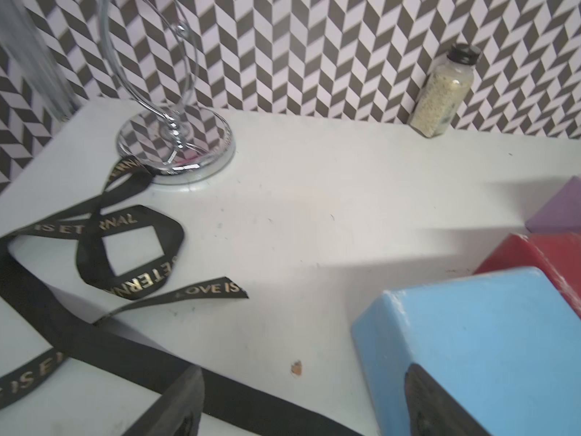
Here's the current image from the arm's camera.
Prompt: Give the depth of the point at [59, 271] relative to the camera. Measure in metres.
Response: The depth is 0.225 meters.

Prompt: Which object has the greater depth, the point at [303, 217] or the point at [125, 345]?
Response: Farther: the point at [303, 217]

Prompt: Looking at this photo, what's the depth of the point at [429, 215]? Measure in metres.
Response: 0.321 meters or so.

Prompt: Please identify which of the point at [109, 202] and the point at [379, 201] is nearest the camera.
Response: It looks like the point at [109, 202] is nearer.

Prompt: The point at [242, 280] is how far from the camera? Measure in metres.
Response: 0.237 meters, roughly.

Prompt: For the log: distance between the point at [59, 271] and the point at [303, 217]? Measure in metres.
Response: Best guess: 0.251 meters.

